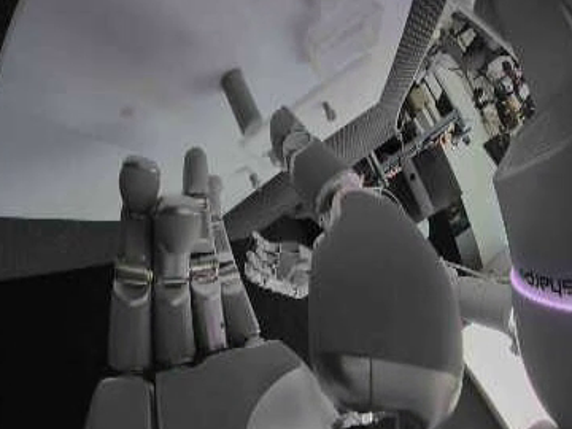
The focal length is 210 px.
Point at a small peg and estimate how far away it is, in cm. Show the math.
Pixel: (242, 99)
Edge pixels: (227, 70), (255, 133)
Span in pixels = sqrt((255 - 227)**2 + (133 - 70)**2) = 69 px
Real span ~ 4.4 cm
Distance = focal length * real span / span in pixels = 210 * 4.4 / 69 = 13.4 cm
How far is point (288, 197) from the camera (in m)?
0.616
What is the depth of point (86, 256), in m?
0.246
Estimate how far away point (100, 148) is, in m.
0.127
